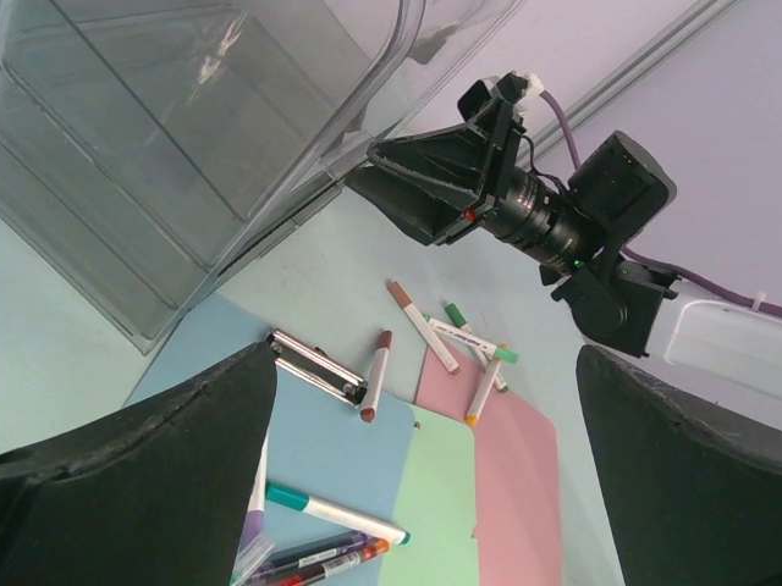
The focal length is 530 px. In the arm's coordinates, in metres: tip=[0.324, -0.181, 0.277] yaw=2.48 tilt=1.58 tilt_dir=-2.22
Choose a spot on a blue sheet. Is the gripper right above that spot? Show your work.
Blue sheet: at (337, 457)
Spot straight below the gripper: (127, 550)
Error right in the picture ≈ 0.130 m
Error up in the picture ≈ 0.091 m
Picture right, in the arm's axes = (cos(yaw), sin(yaw)) = (cos(2.48), sin(2.48)) = (-0.789, 0.614)
Picture up, in the arm's axes = (-sin(yaw), cos(yaw)) = (-0.614, -0.789)
Move = error right × picture right + error up × picture up = 0.130 × (-0.789, 0.614) + 0.091 × (-0.614, -0.789) = (-0.158, 0.008) m
Target = tip + move = (0.324, -0.181) + (-0.158, 0.008) = (0.166, -0.173) m
Distance to move = √((-0.158)² + 0.008²) = 0.158 m
Lined up (within 0.02 m)? 0.158 ≥ 0.02, so no
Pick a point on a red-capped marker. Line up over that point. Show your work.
Red-capped marker: at (370, 402)
Spot straight below the gripper: (127, 550)
Error right in the picture ≈ 0.143 m
Error up in the picture ≈ 0.135 m
Picture right, in the arm's axes = (cos(yaw), sin(yaw)) = (cos(2.48), sin(2.48)) = (-0.789, 0.614)
Picture up, in the arm's axes = (-sin(yaw), cos(yaw)) = (-0.614, -0.789)
Move = error right × picture right + error up × picture up = 0.143 × (-0.789, 0.614) + 0.135 × (-0.614, -0.789) = (-0.196, -0.019) m
Target = tip + move = (0.324, -0.181) + (-0.196, -0.019) = (0.128, -0.200) m
Distance to move = √((-0.196)² + (-0.019)²) = 0.197 m
Lined up before moving (within 0.02 m)? 0.197 ≥ 0.02, so no
